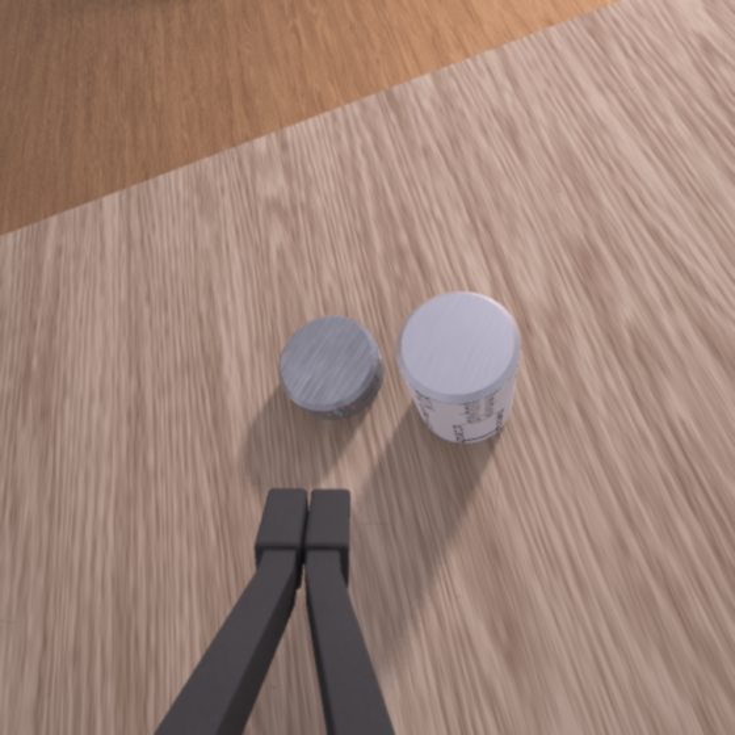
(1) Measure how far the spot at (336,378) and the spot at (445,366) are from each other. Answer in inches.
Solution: 4.7 in
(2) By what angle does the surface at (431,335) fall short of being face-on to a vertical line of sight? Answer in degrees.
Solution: 0 degrees
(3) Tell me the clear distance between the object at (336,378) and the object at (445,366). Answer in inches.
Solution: 1.2 in
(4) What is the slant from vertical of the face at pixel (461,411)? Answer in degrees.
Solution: 0 degrees
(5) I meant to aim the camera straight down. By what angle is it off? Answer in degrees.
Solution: 26 degrees
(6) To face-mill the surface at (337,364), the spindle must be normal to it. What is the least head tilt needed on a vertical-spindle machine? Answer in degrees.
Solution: 0 degrees
